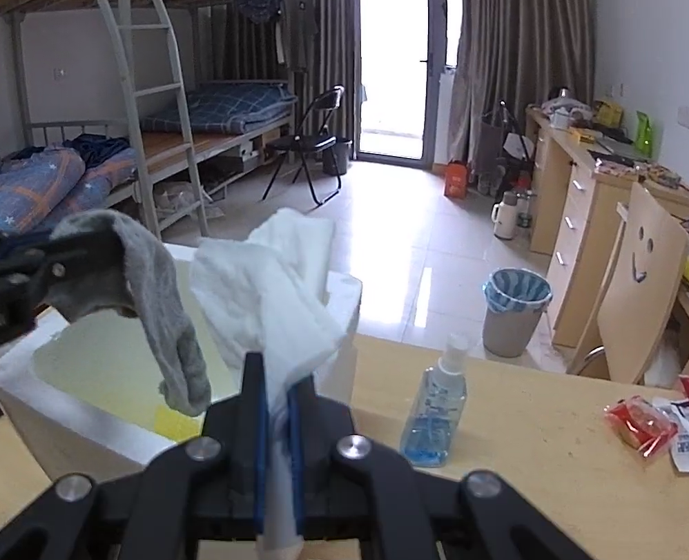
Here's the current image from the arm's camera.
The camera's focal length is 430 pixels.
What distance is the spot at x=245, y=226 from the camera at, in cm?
243.2 cm

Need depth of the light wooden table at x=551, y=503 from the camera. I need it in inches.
11.6 in

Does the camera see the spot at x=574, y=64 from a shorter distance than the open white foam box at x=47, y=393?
No

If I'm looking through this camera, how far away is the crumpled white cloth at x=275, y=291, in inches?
5.4 in

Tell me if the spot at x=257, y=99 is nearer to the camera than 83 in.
No

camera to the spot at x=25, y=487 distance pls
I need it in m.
0.252 m

